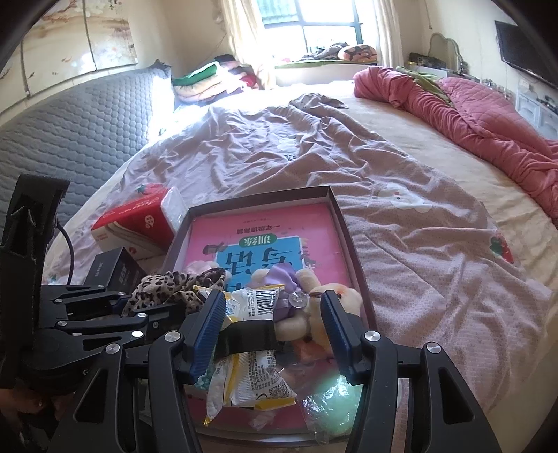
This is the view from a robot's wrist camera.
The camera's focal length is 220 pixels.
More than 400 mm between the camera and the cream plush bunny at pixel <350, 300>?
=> No.
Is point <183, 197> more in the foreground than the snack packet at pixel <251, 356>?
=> No.
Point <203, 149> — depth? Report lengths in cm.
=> Approximately 57.3 cm.
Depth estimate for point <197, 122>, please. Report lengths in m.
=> Point <197, 122> sits about 0.655 m away.
